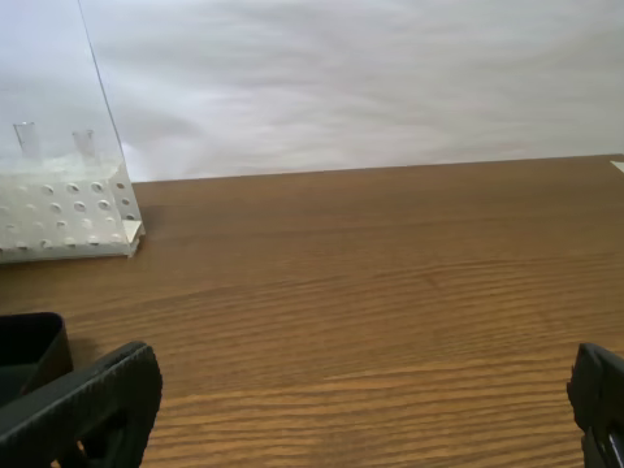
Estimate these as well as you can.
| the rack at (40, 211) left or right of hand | left |
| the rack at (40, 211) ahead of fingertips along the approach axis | 0.262 m |
